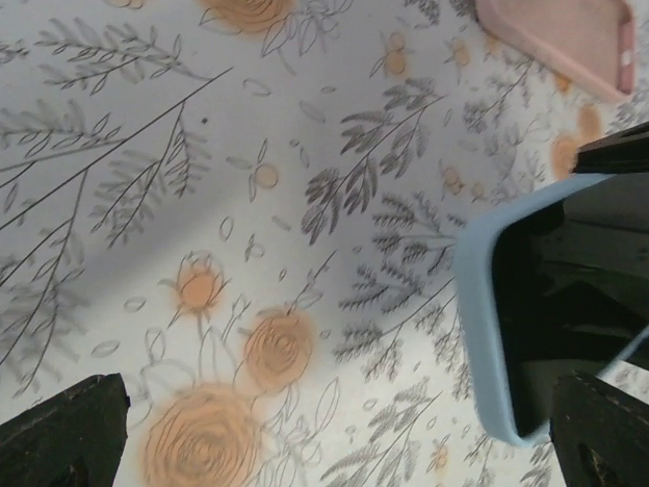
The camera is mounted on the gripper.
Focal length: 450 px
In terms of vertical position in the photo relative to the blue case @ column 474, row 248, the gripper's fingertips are further down.
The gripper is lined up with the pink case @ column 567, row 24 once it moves 0.148 m right and 0.074 m up.
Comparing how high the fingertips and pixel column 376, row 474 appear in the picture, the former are higher.
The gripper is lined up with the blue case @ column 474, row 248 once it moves 0.039 m right and 0.014 m up.
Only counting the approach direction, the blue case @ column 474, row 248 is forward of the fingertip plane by 0.044 m.
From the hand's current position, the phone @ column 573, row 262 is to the right.
